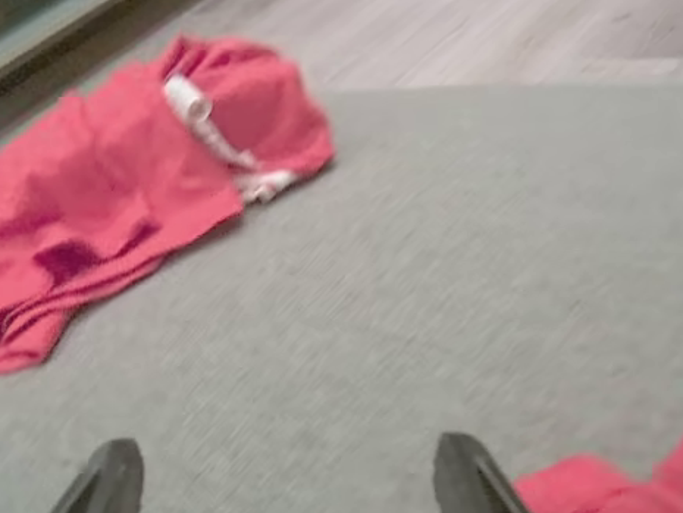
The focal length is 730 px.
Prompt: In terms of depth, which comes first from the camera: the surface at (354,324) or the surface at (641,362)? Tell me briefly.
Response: Pretty sure it's the surface at (641,362).

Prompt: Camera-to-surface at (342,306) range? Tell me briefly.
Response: Depth: 25.0cm.

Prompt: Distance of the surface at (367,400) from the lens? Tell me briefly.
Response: It's about 20.9cm away.

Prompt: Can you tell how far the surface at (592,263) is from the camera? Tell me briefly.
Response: Estimated at 23.2cm.

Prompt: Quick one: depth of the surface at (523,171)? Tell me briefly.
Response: Maybe 29.5cm.

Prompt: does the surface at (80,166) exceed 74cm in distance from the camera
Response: No.

